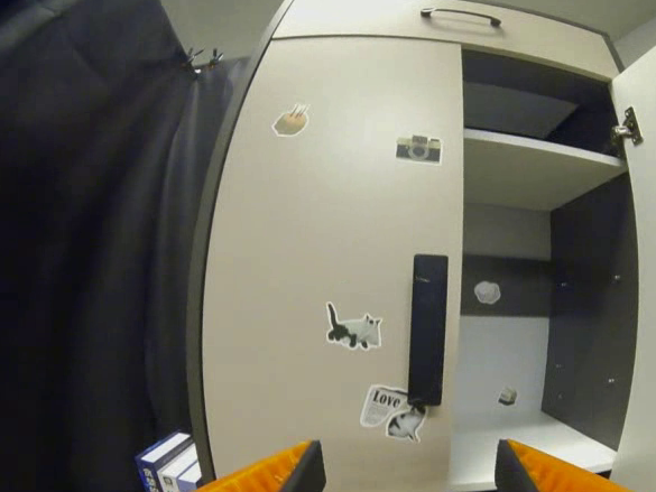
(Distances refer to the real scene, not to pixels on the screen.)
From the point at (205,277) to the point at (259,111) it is 20.9 centimeters.
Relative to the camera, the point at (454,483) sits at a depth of 28.9 centimeters.
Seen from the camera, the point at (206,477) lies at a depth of 30.6 centimeters.
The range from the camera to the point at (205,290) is 33.9 centimeters.
